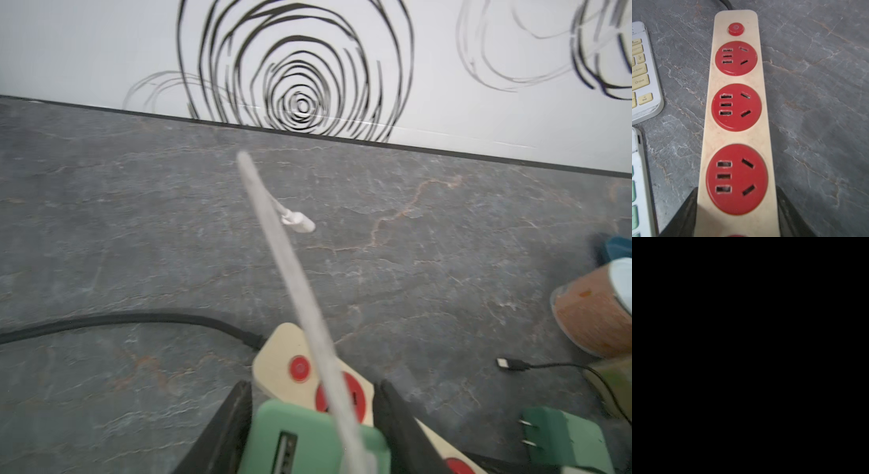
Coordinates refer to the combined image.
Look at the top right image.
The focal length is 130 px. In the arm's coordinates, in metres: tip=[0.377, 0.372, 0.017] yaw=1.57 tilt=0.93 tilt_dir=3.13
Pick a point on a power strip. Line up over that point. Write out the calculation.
Power strip: at (735, 82)
Spot straight below the gripper: (737, 193)
Gap right in the picture ~ -0.002 m
Gap up in the picture ~ 0.075 m
Picture right, in the arm's axes = (cos(yaw), sin(yaw)) = (cos(1.57), sin(1.57)) = (0.001, 1.000)
Picture up, in the arm's axes = (-sin(yaw), cos(yaw)) = (-1.000, 0.001)
Move = gap right * picture right + gap up * picture up = -0.002 * (0.001, 1.000) + 0.075 * (-1.000, 0.001) = (-0.075, -0.002) m
New position = tip + move = (0.377, 0.372) + (-0.075, -0.002) = (0.302, 0.370) m
Length of the move = sqrt((-0.075)**2 + (-0.002)**2) = 0.075 m
Lined up before moving (within 0.02 m)? 0.075 >= 0.02, so no
